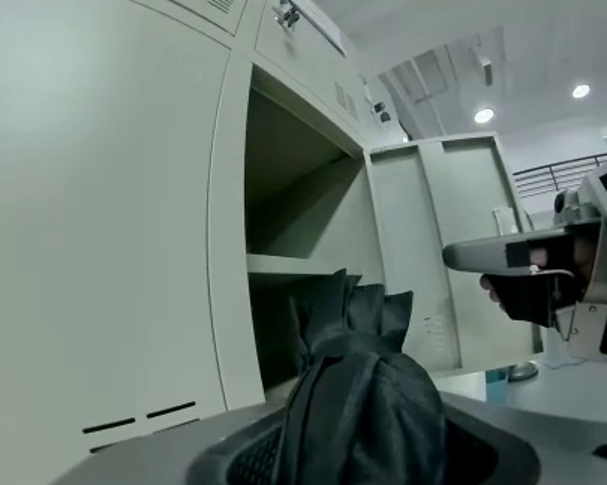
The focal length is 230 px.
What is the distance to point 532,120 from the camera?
3460mm

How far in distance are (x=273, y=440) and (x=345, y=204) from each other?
1.340 feet

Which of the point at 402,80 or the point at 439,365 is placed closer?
the point at 439,365

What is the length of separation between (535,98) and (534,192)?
88.55 inches

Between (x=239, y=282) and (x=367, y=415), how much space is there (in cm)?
12.4

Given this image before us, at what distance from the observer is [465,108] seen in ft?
12.980

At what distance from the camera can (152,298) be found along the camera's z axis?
12.2 centimetres

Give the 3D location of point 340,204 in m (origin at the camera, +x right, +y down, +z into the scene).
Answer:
(0.072, -0.077, 0.443)

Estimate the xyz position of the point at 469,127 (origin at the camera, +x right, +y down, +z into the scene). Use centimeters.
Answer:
(388.0, -301.3, 439.9)

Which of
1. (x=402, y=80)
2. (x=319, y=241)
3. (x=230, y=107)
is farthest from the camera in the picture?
(x=402, y=80)

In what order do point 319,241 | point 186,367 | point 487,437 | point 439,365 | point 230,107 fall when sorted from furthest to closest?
point 319,241 > point 439,365 > point 230,107 > point 186,367 > point 487,437

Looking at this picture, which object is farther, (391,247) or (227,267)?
(391,247)

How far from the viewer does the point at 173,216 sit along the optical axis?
14.5 centimetres

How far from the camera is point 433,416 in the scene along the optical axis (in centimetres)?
6.1

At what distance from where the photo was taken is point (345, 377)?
0.274 feet

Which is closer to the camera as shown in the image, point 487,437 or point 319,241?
point 487,437

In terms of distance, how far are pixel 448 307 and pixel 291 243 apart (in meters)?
0.361

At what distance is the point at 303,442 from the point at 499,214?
41.5cm

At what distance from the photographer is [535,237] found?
0.110 meters

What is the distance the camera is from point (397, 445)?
0.185 feet

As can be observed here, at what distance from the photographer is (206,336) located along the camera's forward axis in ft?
0.447

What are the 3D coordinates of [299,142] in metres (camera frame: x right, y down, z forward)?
(-0.012, -0.172, 0.387)

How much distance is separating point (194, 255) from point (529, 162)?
6.678m
